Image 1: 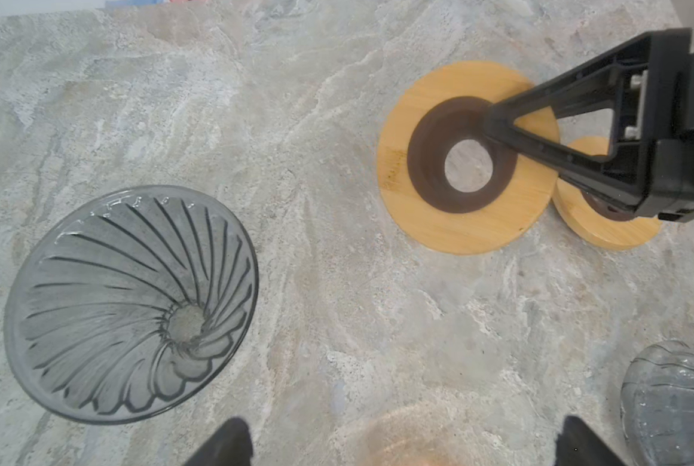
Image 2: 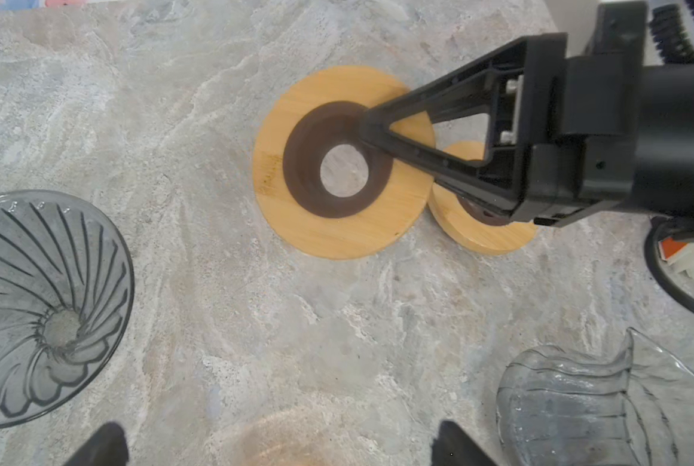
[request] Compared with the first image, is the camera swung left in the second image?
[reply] no
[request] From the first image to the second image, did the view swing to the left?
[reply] no
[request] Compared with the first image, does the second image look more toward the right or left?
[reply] right
